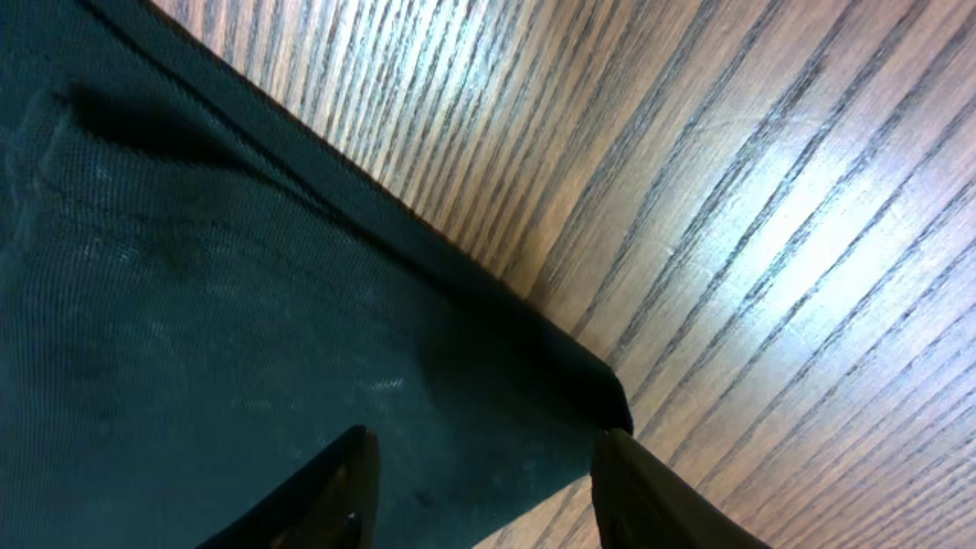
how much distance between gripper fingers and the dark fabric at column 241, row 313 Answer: ~7.2cm
